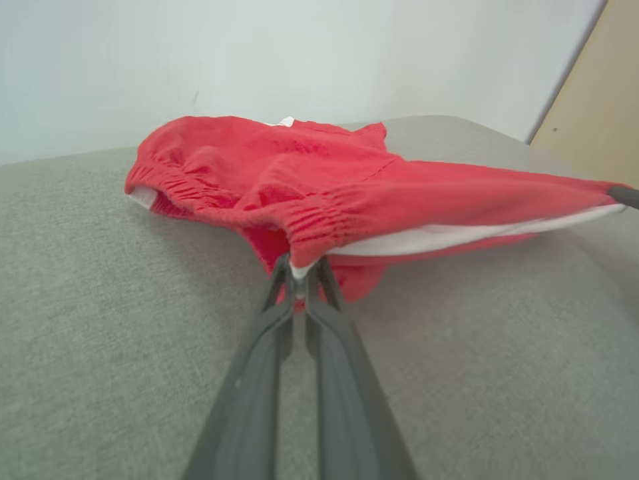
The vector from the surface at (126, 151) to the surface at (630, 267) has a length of 50.7 cm.
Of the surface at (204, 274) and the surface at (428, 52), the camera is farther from the surface at (428, 52).
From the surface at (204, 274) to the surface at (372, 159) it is 20.8 cm.
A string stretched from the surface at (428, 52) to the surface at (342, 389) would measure 80.8 cm.
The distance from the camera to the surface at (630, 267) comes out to 31.6 cm.
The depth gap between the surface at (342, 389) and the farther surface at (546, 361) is 14.0 cm.
